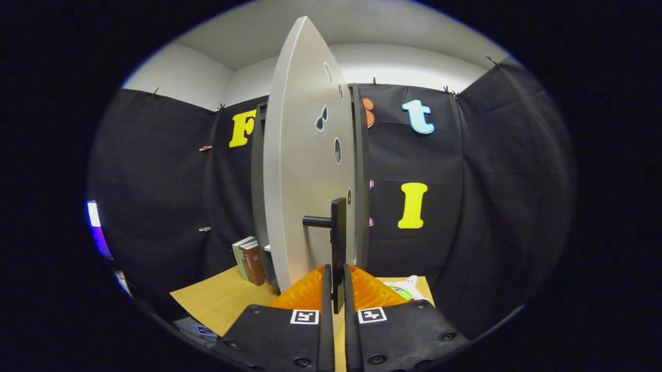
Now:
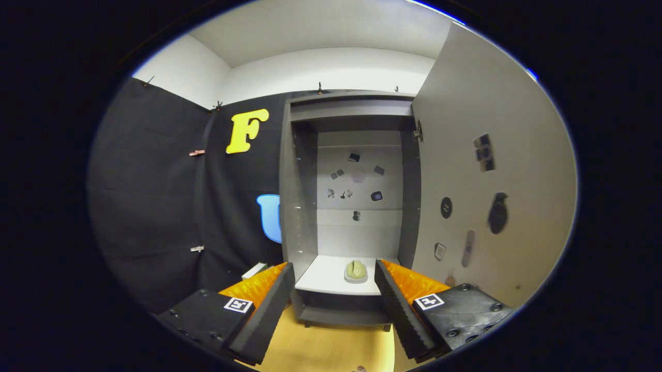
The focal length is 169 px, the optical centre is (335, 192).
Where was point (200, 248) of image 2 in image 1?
[207, 228]
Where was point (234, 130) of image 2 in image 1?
[235, 128]
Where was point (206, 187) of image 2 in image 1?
[213, 176]
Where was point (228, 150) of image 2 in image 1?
[231, 144]
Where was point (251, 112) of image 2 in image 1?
[247, 112]
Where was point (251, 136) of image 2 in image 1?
[248, 132]
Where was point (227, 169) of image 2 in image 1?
[230, 160]
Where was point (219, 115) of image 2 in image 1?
[222, 116]
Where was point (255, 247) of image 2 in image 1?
[251, 227]
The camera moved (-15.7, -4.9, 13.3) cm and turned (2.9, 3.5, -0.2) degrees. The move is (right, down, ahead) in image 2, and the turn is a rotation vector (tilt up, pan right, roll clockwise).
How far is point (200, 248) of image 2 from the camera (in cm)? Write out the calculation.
Same point in image 1: (207, 228)
Lens distortion: too large to triangulate
Depth by eye ≈ 76.3 cm
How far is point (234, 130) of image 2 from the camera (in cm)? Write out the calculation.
Same point in image 1: (235, 128)
Lens distortion: too large to triangulate
Depth by eye ≈ 81.5 cm
